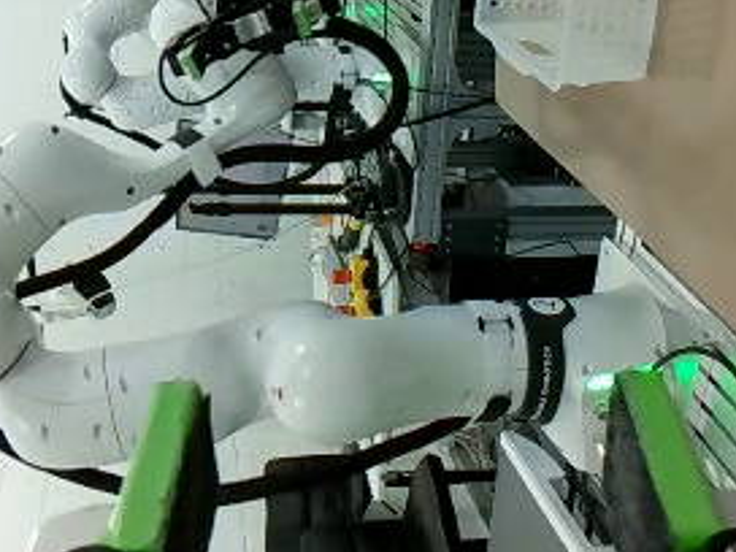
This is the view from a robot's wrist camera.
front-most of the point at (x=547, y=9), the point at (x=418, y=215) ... point at (x=547, y=9)
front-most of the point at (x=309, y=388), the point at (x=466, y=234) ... point at (x=309, y=388)
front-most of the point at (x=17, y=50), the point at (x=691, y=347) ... point at (x=691, y=347)
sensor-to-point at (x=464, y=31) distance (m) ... 1.9
